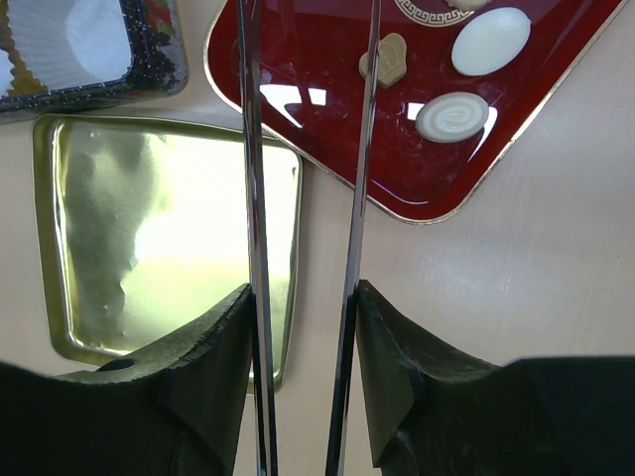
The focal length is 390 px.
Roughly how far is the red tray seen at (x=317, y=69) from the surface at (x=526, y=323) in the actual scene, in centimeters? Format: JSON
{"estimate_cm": 20.1}
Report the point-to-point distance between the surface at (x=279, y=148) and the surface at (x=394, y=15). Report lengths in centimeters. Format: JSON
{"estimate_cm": 9.6}
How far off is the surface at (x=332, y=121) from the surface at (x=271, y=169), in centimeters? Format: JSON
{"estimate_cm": 4.7}
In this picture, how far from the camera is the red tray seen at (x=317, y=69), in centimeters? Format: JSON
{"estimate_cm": 22.2}
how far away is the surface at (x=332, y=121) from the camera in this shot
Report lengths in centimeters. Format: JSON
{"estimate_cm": 22.8}
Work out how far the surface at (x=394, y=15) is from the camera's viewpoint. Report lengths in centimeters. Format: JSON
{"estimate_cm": 21.0}
